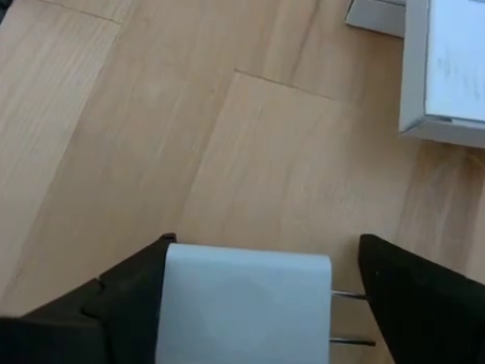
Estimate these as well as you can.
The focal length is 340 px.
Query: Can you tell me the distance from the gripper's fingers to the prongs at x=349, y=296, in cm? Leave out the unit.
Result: 2.9
